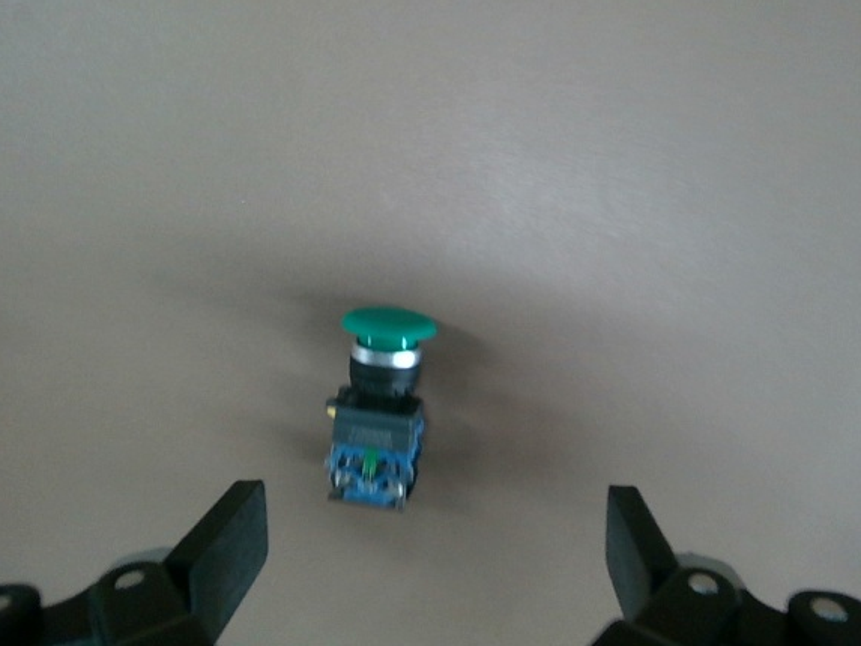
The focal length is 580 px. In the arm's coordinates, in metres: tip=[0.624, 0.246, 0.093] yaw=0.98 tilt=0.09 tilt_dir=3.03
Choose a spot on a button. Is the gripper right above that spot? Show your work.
Button: at (379, 406)
Where the gripper would land: (463, 411)
Error right in the picture: about -0.033 m
Error up in the picture: about 0.009 m
Picture right, in the arm's axes = (cos(yaw), sin(yaw)) = (cos(0.98), sin(0.98)) = (0.557, 0.830)
Picture up, in the arm's axes = (-sin(yaw), cos(yaw)) = (-0.830, 0.557)
Move = error right * picture right + error up * picture up = -0.033 * (0.557, 0.830) + 0.009 * (-0.830, 0.557) = (-0.026, -0.022) m
Goal = tip + move = (0.624, 0.246) + (-0.026, -0.022) = (0.598, 0.224) m
Length of the move = sqrt((-0.026)^2 + (-0.022)^2) = 0.034 m
Lined up (within 0.02 m)? 0.034 >= 0.02, so no
